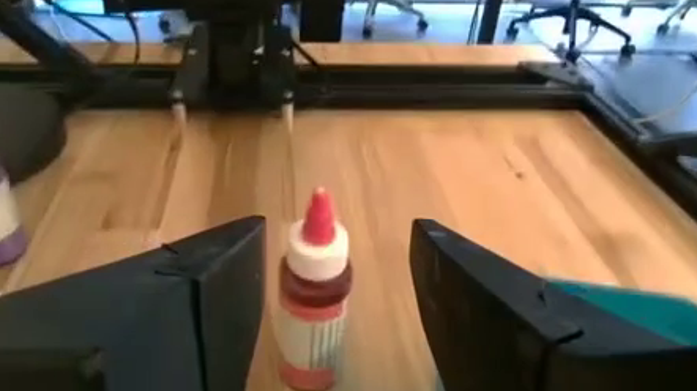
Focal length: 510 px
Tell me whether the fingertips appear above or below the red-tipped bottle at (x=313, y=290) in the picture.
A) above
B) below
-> A
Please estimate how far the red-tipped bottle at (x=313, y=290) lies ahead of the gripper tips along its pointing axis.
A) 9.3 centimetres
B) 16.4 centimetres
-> A
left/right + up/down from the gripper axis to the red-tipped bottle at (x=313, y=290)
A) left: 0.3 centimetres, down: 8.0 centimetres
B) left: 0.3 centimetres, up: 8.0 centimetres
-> A
